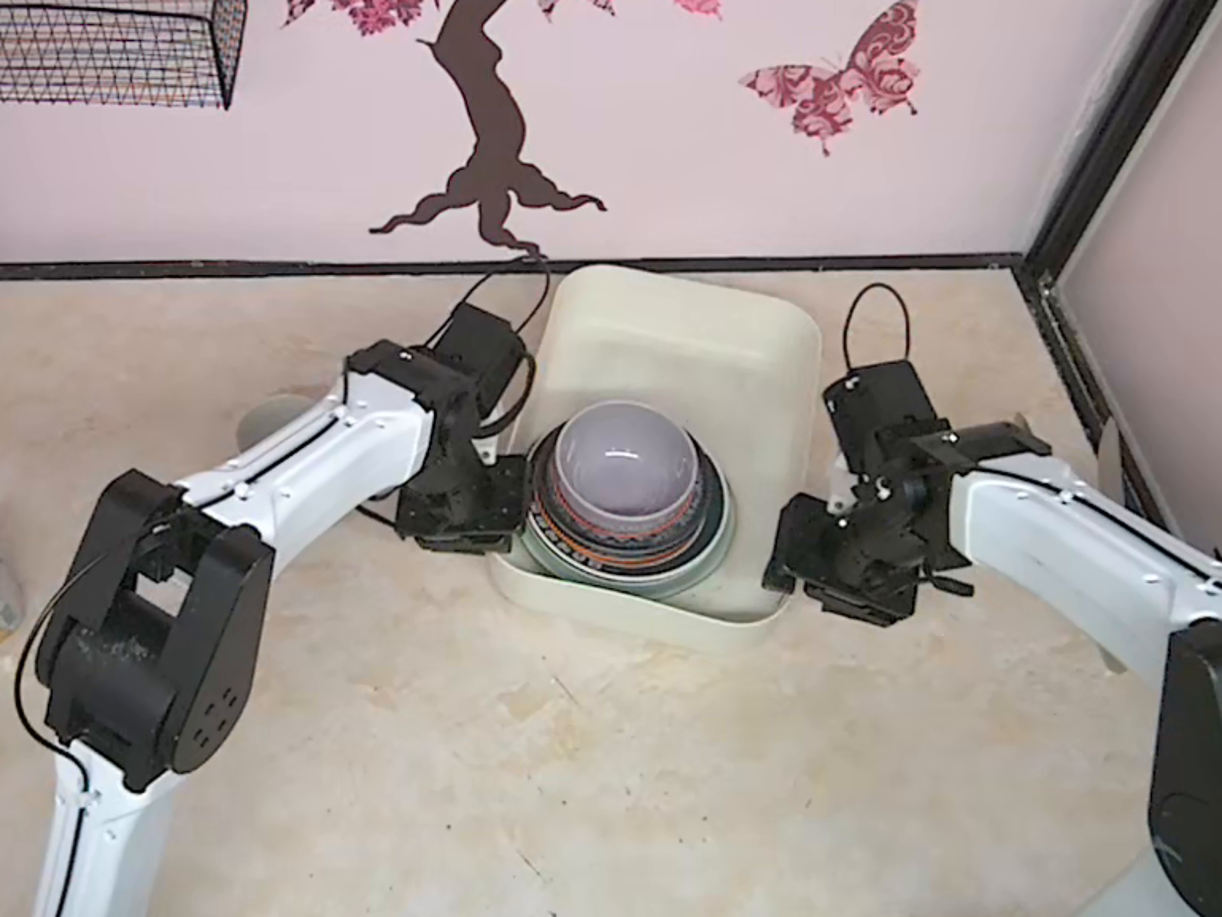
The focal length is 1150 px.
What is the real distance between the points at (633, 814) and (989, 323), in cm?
65.4
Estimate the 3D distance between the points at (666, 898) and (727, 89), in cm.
73.0
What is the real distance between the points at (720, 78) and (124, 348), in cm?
64.6
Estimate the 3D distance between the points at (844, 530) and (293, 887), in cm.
47.2
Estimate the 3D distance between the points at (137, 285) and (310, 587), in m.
0.422
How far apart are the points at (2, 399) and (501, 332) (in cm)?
57.3
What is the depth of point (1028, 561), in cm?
60.9
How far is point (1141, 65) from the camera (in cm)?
106.7
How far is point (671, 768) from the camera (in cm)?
89.5
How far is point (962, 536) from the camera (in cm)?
65.5
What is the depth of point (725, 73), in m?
1.113
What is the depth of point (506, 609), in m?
0.979
